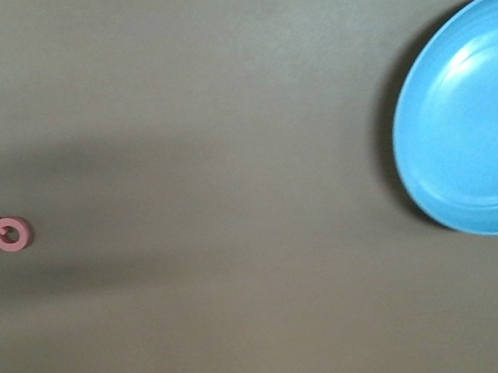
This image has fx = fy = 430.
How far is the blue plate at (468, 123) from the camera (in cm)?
34.3
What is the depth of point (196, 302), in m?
0.42
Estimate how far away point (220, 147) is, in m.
0.37
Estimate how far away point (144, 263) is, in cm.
41.0
